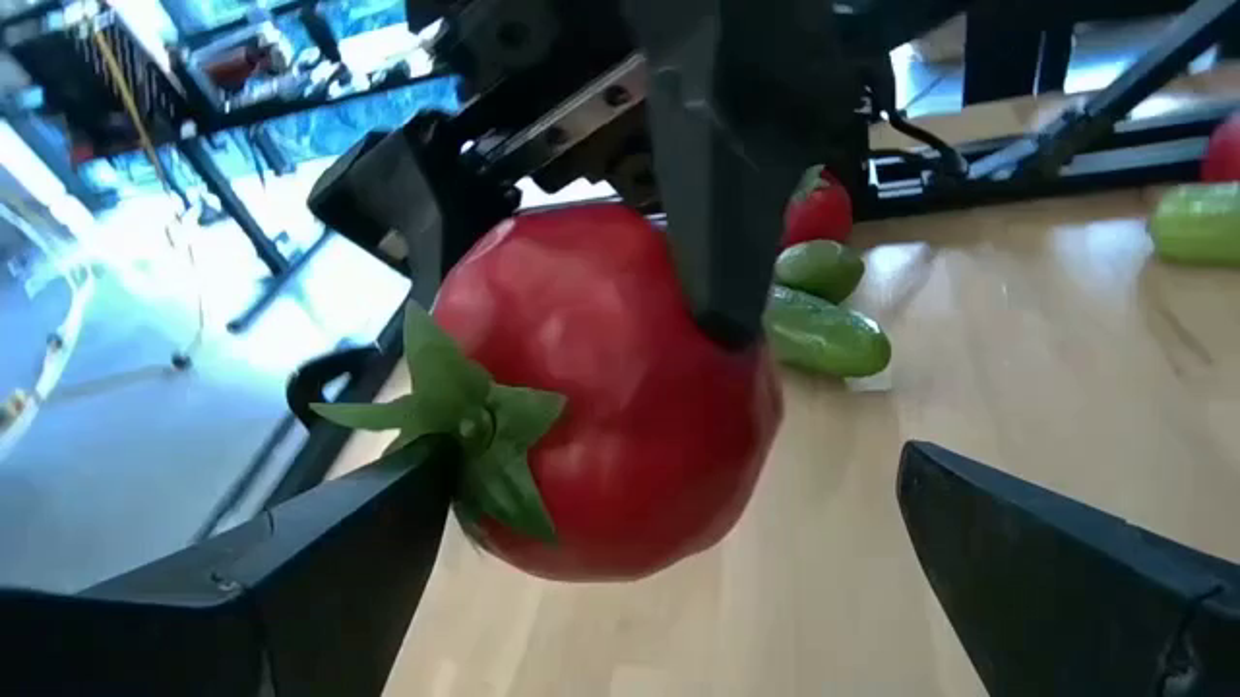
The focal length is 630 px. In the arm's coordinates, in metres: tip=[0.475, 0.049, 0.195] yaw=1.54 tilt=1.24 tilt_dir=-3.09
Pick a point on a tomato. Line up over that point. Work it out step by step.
Tomato: at (601, 388)
Where the gripper would land: (683, 463)
Gap right in the image ≈ -0.008 m
Gap up in the image ≈ -0.001 m
Image right, in the arm's axes = (cos(yaw), sin(yaw)) = (cos(1.54), sin(1.54)) = (0.031, 1.000)
Image up, in the arm's axes = (-sin(yaw), cos(yaw)) = (-1.000, 0.031)
Move = gap right · image right + gap up · image up = -0.008 · (0.031, 1.000) + (-0.001) · (-1.000, 0.031) = (0.001, -0.008) m
Goal = tip + move = (0.475, 0.049) + (0.001, -0.008) = (0.476, 0.041) m
Distance to move = √(0.001² + (-0.008)²) = 0.008 m
Lined up to begin with (within 0.02 m)? 0.008 < 0.02, so yes
